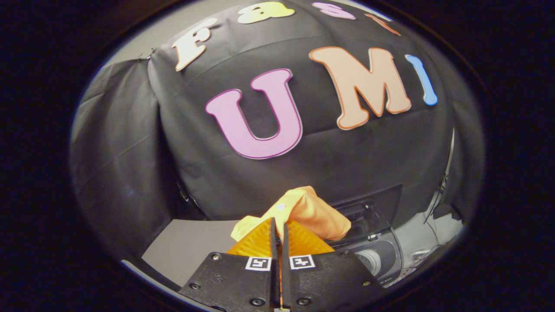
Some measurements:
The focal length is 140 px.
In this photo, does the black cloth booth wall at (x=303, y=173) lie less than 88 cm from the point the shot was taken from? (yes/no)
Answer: Yes.
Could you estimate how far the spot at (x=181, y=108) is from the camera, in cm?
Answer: 47 cm.
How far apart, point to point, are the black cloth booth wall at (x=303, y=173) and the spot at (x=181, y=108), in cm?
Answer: 61 cm.
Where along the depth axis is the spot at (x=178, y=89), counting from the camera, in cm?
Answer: 44 cm.
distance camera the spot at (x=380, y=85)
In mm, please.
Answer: 345 mm.
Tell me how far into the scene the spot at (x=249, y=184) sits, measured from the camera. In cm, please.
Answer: 55 cm.
